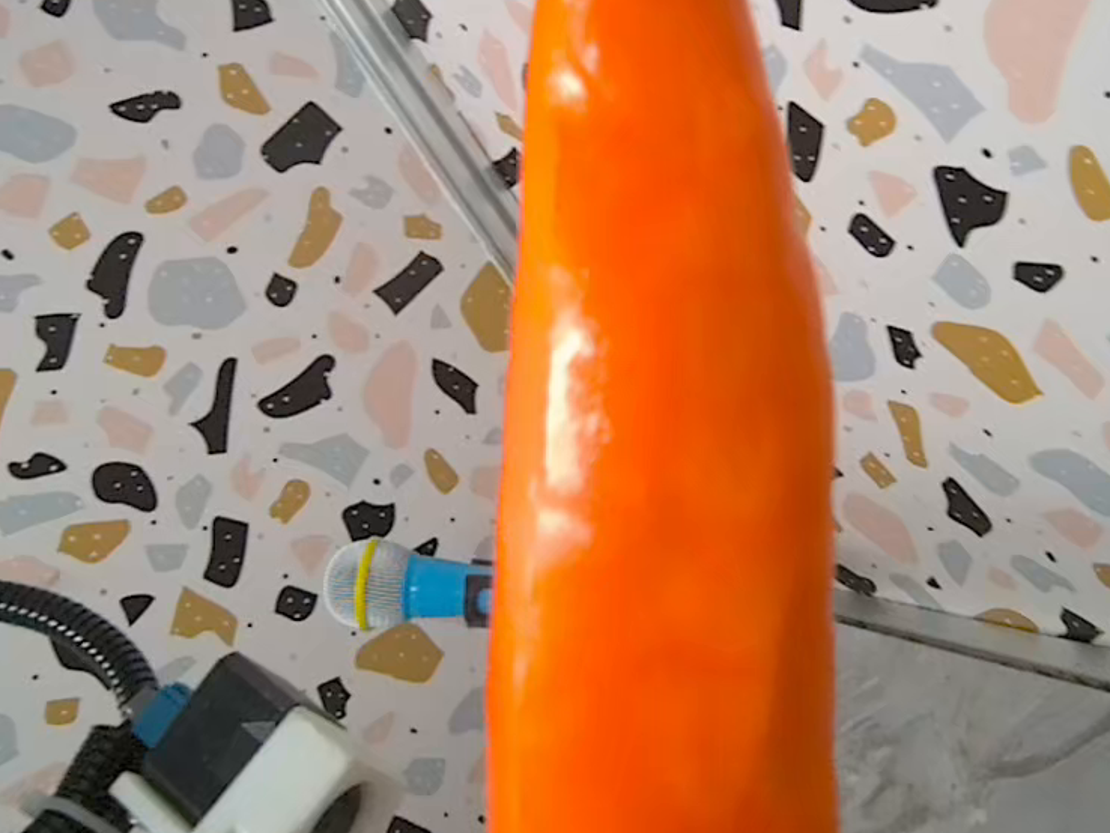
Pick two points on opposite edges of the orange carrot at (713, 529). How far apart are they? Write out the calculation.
Actual size ≈ 2.5 cm
Opposite edges: (501, 529), (829, 529)
Size in the image = 829 - 501 = 328 px
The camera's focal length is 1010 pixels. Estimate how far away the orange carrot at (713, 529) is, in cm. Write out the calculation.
Depth = focal length × actual size / size in the image = 1010 × 2.5 / 328 = 7.7 cm
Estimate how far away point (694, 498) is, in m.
0.075
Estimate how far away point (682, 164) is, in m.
0.078
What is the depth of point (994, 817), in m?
0.534
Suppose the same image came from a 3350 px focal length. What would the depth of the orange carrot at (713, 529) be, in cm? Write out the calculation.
Depth = focal length × actual size / size in the image = 3350 × 2.5 / 328 = 25.5 cm
